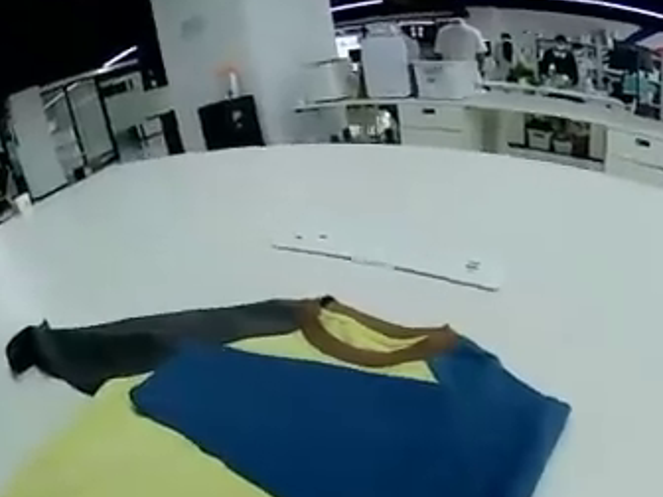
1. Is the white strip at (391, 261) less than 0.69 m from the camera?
yes
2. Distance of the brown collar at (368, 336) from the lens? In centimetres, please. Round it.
Somewhere near 35 cm.
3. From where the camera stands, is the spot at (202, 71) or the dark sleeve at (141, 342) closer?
The dark sleeve at (141, 342) is closest.
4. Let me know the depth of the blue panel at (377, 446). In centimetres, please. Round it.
I'd say 24 cm.
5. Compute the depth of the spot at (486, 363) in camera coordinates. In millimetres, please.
I'd estimate 297 mm.
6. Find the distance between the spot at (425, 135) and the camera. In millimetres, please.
About 2314 mm.
